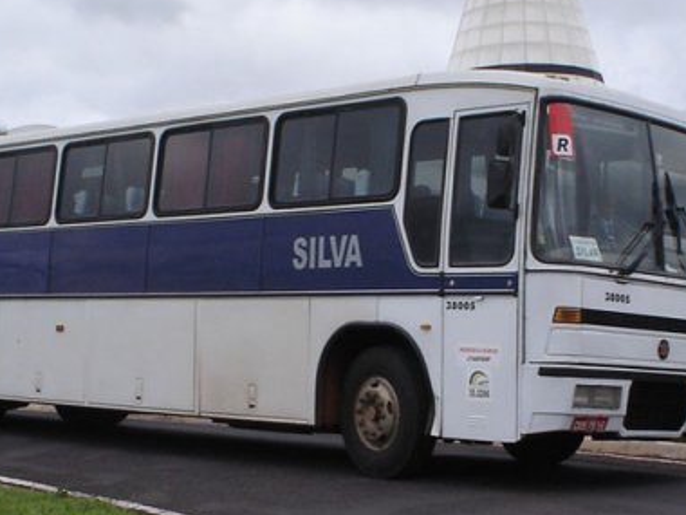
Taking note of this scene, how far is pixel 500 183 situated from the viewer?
1112cm

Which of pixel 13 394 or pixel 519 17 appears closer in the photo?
pixel 13 394

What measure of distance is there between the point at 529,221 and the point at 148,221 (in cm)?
481

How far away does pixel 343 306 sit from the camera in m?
12.3

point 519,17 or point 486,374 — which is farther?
point 519,17

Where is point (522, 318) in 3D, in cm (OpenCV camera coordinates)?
(137, 47, 1098)

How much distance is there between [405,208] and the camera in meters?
11.9

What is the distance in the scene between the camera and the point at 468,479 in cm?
1219

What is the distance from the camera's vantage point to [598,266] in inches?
439

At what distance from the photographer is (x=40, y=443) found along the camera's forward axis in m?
15.7

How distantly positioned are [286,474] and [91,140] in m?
4.88

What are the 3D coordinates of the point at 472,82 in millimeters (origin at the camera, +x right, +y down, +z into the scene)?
(1048, -1425, 11714)

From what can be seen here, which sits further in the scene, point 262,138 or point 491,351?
point 262,138

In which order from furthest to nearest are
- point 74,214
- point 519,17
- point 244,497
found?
point 519,17 → point 74,214 → point 244,497

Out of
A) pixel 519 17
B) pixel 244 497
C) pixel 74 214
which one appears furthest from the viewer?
pixel 519 17

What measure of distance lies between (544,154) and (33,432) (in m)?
8.59

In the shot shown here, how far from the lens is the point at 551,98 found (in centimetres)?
1137

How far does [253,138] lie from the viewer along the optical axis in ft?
44.1

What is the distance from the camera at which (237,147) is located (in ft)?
44.6

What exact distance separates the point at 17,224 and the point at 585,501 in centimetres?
821

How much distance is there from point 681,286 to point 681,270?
14cm

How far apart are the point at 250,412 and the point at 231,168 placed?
7.61 feet

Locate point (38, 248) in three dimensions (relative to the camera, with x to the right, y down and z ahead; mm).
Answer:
(-3429, -102, 15992)
